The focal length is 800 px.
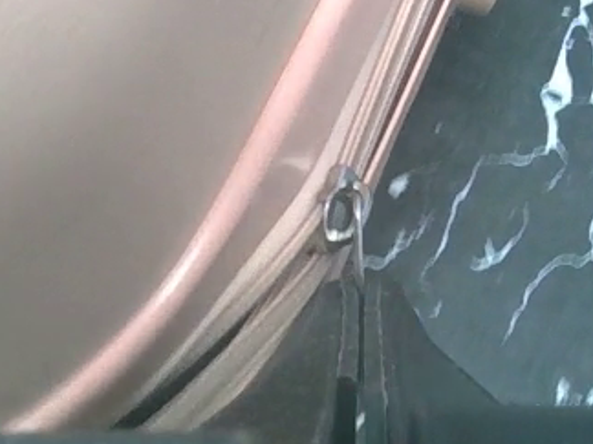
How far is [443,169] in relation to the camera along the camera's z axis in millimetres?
267

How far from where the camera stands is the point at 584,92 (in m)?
0.273

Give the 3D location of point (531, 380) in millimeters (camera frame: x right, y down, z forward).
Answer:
(72, 48, 238)

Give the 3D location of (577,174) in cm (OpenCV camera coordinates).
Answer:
(9.6, -1.6, 26.2)

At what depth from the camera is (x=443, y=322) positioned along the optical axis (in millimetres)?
247

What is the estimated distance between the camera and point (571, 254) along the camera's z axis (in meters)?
0.251

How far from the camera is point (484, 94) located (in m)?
0.276

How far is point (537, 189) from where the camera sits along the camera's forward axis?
10.28 inches

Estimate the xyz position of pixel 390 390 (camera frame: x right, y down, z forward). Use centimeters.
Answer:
(1.1, 1.9, 9.0)

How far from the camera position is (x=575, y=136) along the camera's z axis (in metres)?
0.267

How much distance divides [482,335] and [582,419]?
0.713 ft

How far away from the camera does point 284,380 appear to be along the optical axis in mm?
94

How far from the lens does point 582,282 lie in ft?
0.812
